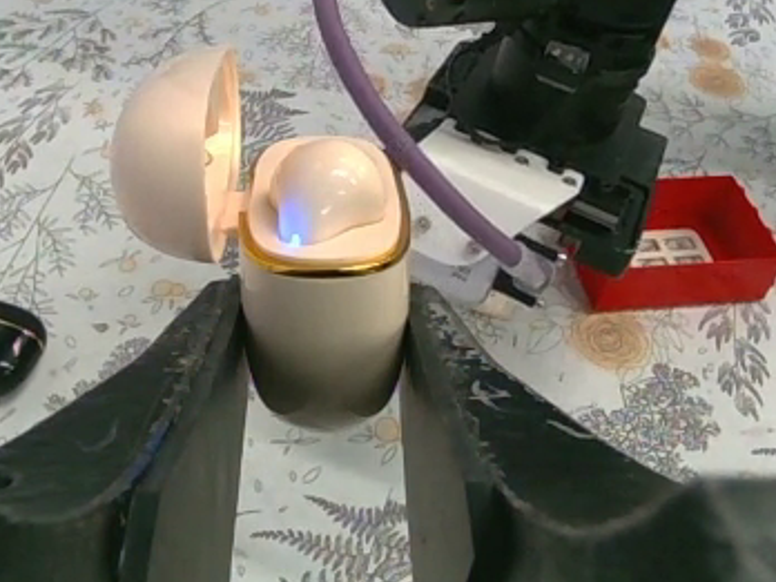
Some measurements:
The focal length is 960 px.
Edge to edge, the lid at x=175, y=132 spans 1.7 centimetres.
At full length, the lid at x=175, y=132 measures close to 2.6 centimetres.
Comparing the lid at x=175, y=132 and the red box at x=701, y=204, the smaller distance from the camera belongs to the lid.
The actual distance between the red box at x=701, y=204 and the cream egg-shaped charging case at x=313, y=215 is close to 45.5 centimetres.
